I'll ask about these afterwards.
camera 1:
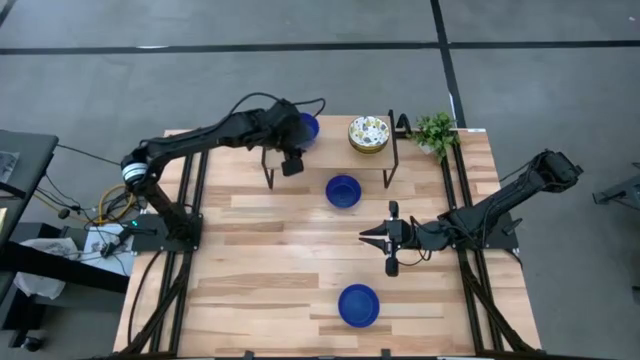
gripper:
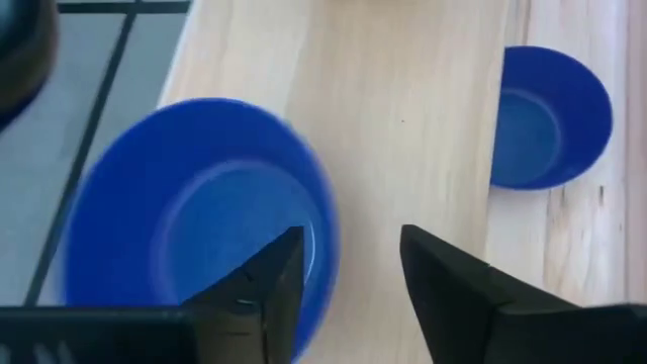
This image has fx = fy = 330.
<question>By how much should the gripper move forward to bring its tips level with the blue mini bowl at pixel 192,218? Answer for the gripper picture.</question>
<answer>5.0 cm</answer>
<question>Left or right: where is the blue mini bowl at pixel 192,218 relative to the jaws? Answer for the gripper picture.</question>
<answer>left</answer>
